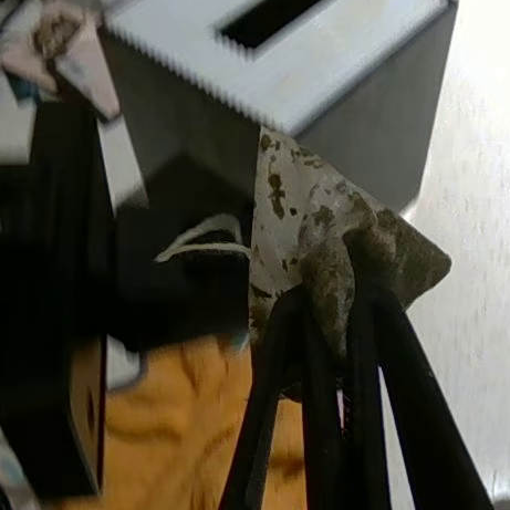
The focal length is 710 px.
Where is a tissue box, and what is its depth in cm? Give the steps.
Position in the image: (287, 34)
Opposite edges: (101, 33), (441, 84)
Apparent span = √((441 - 101)² + (84 - 33)²) = 344 px
Physical span ≈ 18.7 cm
Distance = focal length × physical span / apparent span = 710 × 18.7 / 344 = 38.6 cm
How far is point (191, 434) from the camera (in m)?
0.393
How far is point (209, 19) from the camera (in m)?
0.365
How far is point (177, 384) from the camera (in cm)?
42.0
